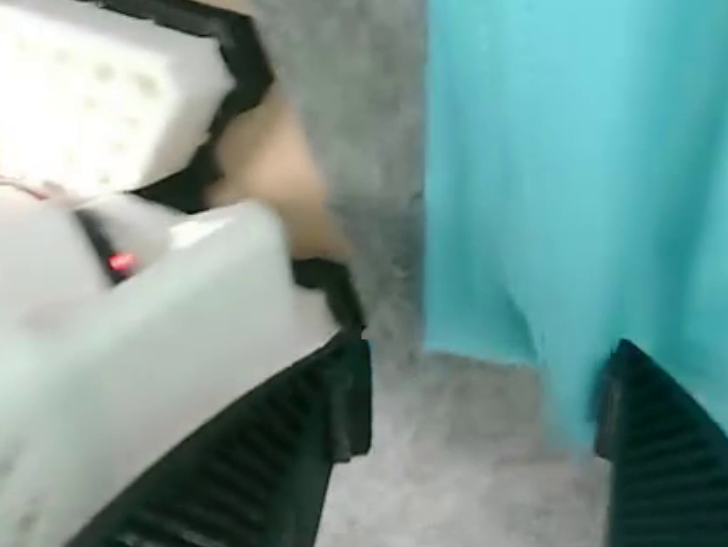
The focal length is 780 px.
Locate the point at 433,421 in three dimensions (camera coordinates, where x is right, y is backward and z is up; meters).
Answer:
(0.015, -0.170, -0.032)

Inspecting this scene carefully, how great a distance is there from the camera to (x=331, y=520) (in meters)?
0.205

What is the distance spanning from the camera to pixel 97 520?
8.9 centimetres

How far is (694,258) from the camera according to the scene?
0.125 meters

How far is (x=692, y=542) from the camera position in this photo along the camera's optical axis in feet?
0.277

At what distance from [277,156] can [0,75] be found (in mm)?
57

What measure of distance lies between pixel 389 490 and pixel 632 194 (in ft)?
0.322

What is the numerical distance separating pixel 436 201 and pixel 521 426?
0.050 metres

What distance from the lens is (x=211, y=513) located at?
0.302 ft

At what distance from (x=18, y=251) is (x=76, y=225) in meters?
0.013

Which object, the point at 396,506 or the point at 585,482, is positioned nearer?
the point at 585,482

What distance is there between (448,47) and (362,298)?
2.25 inches

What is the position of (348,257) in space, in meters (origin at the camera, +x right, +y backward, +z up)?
(-0.003, -0.160, 0.003)

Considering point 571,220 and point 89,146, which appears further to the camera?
point 89,146

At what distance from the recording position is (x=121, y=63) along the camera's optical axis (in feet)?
0.475

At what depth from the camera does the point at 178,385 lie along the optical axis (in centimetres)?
12.0

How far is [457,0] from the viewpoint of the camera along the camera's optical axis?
0.405 feet

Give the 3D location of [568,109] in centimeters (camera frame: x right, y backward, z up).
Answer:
(3.2, -12.1, 2.6)

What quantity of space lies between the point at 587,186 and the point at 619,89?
0.055 ft

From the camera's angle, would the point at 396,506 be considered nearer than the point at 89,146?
No

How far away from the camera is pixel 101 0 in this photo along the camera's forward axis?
15.7 cm

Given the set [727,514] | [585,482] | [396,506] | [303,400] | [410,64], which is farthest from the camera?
[396,506]

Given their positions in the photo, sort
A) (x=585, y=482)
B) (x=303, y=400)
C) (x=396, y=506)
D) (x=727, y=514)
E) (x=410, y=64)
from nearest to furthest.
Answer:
1. (x=727, y=514)
2. (x=303, y=400)
3. (x=410, y=64)
4. (x=585, y=482)
5. (x=396, y=506)
